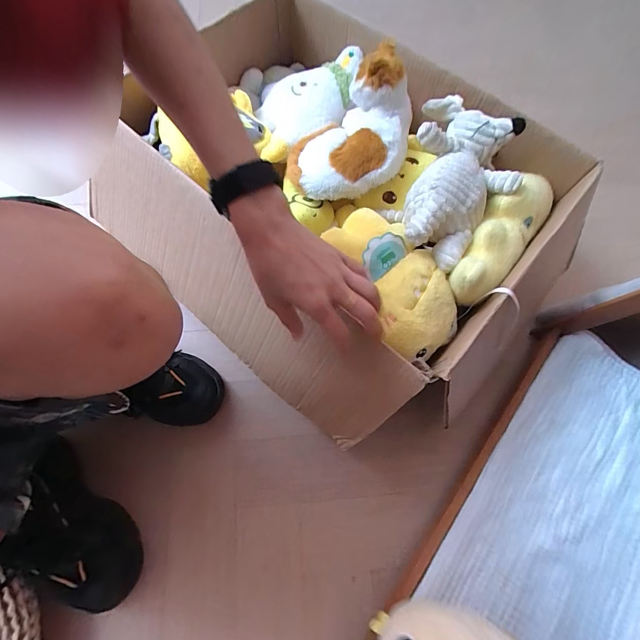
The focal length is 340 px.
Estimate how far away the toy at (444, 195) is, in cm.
47.1
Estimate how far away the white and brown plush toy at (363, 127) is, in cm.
47.8
